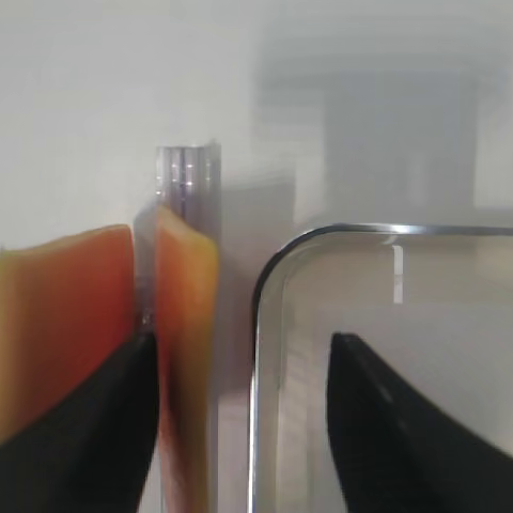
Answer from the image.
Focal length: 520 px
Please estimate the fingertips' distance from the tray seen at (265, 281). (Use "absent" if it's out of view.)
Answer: roughly 7.2 cm
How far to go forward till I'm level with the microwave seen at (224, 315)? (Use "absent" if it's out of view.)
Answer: absent
